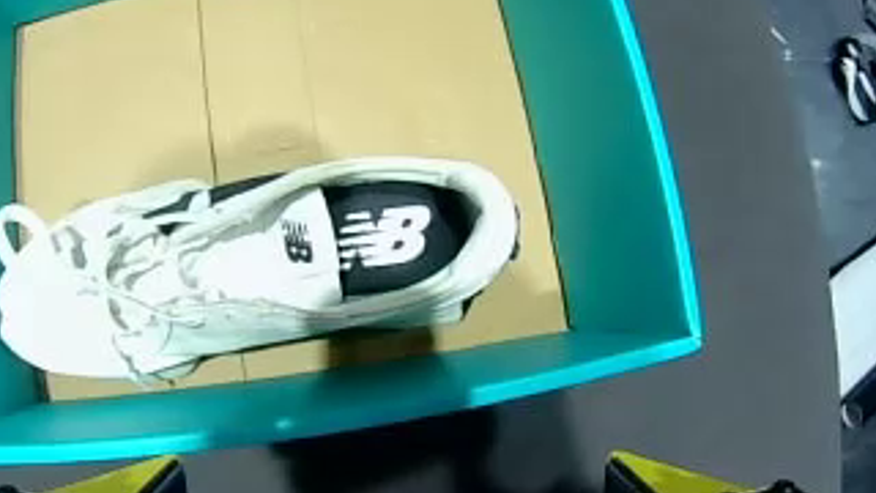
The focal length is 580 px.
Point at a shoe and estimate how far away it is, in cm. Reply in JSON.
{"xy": [149, 283], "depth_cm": 26.3}
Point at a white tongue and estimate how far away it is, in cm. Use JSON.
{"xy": [283, 264], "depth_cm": 25.9}
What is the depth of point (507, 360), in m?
0.282
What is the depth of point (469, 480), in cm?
35.7
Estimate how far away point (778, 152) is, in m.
0.417
